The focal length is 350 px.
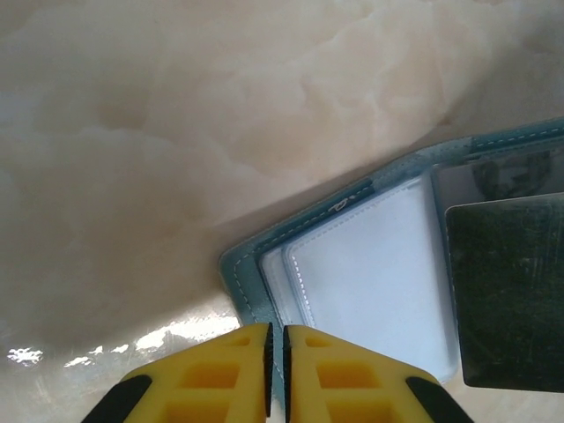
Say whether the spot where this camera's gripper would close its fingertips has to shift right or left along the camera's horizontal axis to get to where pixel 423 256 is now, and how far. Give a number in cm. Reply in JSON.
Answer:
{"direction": "right", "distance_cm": 5.3}

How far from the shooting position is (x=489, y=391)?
0.189 metres

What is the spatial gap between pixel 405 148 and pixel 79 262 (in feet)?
0.361

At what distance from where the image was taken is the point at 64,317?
0.089 meters

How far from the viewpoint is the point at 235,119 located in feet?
0.317

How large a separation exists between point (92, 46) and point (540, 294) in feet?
0.497

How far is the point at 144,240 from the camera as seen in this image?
0.094m

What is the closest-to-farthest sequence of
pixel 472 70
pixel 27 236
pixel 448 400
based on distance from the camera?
pixel 448 400 → pixel 27 236 → pixel 472 70

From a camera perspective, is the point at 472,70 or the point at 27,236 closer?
the point at 27,236

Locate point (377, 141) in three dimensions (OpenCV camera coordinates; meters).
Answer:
(0.035, -0.025, 0.119)

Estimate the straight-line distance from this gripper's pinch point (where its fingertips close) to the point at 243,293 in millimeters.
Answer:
21

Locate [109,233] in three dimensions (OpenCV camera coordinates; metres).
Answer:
(-0.043, 0.005, 0.089)

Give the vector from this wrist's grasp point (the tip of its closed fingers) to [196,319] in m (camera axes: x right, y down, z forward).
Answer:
(-0.025, -0.002, 0.011)

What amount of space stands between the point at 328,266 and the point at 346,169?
0.107 feet

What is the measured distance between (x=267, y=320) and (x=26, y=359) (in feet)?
0.216

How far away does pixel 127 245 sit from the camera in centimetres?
9.2

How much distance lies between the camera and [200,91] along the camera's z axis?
0.091 meters

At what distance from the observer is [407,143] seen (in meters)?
0.125

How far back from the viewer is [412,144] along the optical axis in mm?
126

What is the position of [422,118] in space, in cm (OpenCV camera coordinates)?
(5.3, -3.5, 12.5)

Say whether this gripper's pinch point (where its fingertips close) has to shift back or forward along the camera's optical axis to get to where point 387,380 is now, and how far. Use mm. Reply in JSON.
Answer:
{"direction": "back", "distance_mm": 31}

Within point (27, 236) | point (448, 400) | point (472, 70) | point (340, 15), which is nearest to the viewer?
point (448, 400)

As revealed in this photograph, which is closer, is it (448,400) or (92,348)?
(448,400)

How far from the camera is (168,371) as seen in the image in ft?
0.212

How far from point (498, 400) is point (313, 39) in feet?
0.714

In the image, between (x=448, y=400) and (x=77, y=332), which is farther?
(x=77, y=332)

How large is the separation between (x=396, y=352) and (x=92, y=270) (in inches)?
4.40
